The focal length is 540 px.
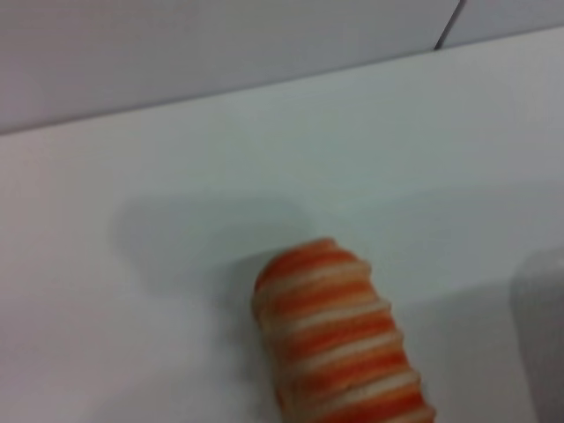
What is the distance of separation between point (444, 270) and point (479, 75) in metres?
0.144

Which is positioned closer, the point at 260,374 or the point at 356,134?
the point at 260,374

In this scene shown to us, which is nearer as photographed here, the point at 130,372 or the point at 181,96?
the point at 130,372

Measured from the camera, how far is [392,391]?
0.223 metres

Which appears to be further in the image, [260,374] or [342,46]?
[342,46]

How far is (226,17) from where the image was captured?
0.280 meters

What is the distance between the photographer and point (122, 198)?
0.982 ft

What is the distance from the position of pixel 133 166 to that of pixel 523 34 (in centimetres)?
27.9

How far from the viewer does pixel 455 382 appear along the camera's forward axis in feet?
0.889

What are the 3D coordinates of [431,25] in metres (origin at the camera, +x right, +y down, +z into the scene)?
(0.097, -0.118, 0.339)

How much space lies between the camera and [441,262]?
29.8 cm

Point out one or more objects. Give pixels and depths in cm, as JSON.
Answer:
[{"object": "long bread", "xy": [339, 330], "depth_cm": 23.3}, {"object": "table", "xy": [265, 150], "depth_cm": 32.0}]

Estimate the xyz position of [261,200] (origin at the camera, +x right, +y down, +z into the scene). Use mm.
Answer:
(-9, -8, 306)

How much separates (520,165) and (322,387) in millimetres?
195

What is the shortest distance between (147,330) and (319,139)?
149 millimetres

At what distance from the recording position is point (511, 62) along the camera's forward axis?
0.365 meters

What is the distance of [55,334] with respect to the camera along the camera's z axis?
0.873 feet

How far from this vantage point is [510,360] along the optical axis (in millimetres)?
278
